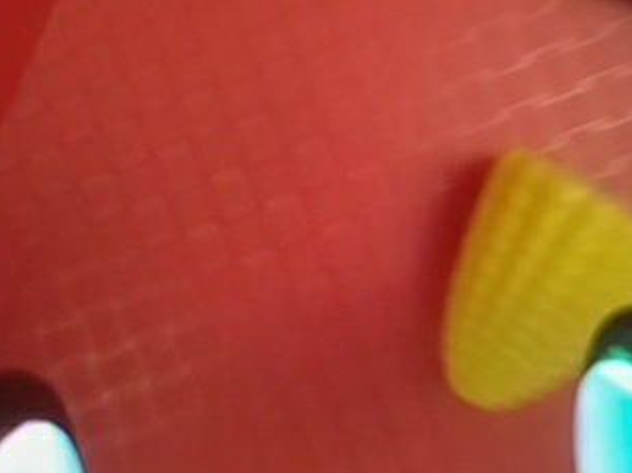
- Tell me the distance from the viewpoint to the spot at (258, 231).
- 137 mm
- Estimate how far from the lens the spot at (171, 136) is.
- 137 mm
- depth of the spot at (91, 95)
- 137 mm
- camera to the spot at (340, 303) distance pls
- 136 mm
- How far off is the spot at (585, 38) from whoever took this picture?
- 132 mm
- Determine whether the spot at (171, 465) is positioned at a distance of less than 170 mm from the camera.
- yes
- Give the depth of the spot at (46, 7) relative to the camera.
- 134 mm
